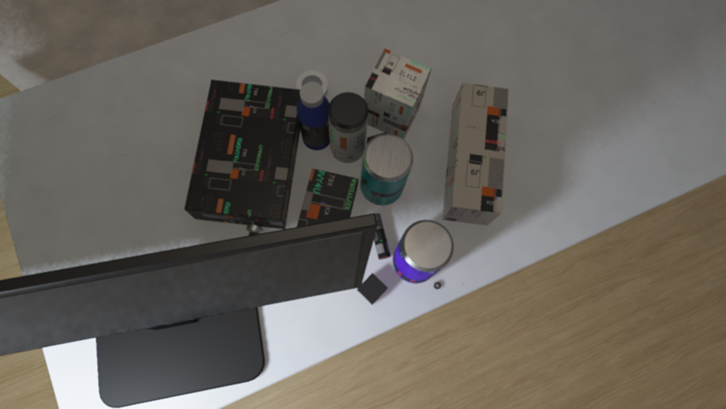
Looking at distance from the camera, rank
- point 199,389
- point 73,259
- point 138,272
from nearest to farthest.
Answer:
point 138,272 → point 199,389 → point 73,259

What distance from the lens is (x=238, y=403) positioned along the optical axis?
50.50 inches

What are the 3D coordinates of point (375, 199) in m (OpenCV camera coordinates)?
(0.018, -0.008, 0.750)

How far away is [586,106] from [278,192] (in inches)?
20.09

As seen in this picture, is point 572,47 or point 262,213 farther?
point 572,47

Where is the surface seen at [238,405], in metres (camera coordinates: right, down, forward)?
(-0.307, 0.494, 1.282)

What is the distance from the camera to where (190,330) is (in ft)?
2.335

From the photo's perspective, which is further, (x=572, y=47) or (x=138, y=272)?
(x=572, y=47)

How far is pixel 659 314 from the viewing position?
1.379 meters

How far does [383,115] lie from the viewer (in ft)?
2.491

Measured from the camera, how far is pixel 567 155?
0.813m

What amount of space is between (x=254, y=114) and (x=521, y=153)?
0.411 metres

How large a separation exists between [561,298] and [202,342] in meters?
1.007

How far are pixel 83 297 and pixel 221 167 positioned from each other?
0.404 meters

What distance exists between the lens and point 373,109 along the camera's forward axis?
75.8cm

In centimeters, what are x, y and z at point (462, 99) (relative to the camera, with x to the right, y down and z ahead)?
(14.3, -15.1, 75.0)

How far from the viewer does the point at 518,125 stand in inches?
32.43

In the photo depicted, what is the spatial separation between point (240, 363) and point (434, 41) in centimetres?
58.1

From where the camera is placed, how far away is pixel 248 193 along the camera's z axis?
28.30 inches

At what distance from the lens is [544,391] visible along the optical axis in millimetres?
1316

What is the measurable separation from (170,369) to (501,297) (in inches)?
36.32

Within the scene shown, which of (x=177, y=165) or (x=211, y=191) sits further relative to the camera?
(x=177, y=165)

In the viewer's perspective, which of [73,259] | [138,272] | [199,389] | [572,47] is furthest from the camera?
[572,47]
